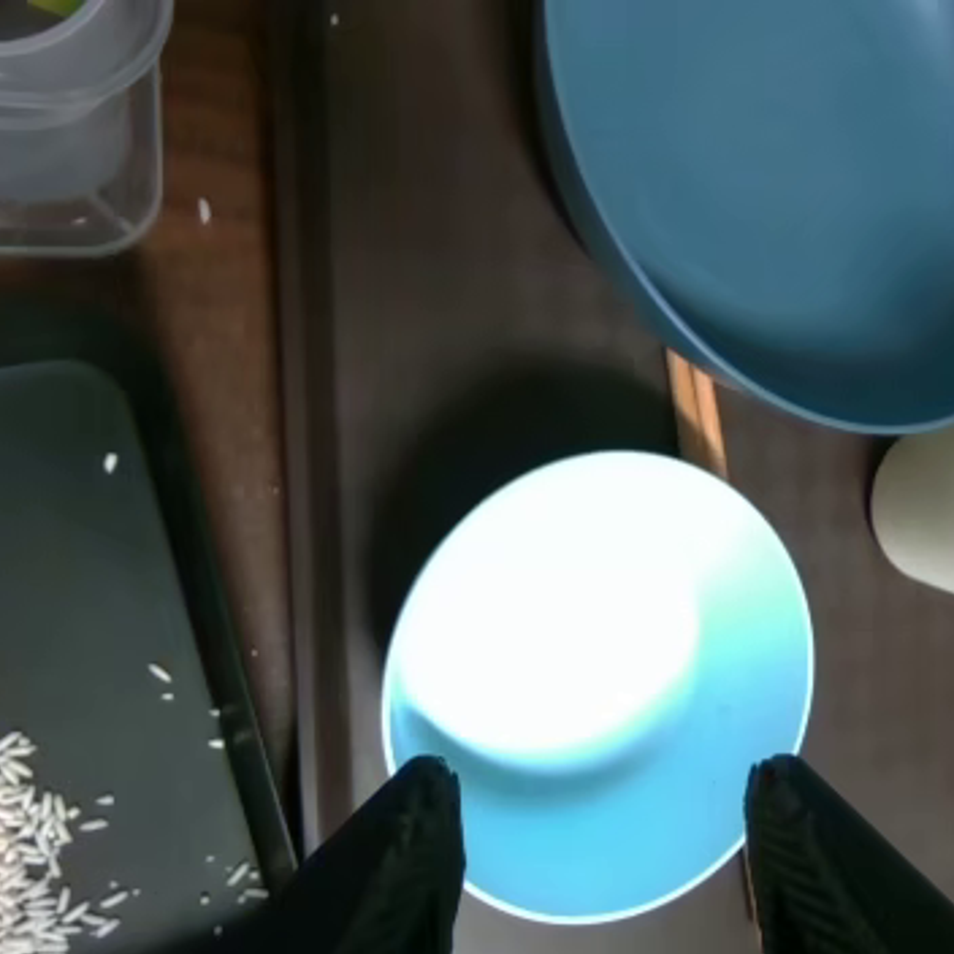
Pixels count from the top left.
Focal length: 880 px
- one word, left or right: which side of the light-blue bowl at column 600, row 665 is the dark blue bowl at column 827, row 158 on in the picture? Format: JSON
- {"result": "right"}
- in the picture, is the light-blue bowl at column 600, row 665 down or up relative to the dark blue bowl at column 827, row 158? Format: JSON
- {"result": "down"}
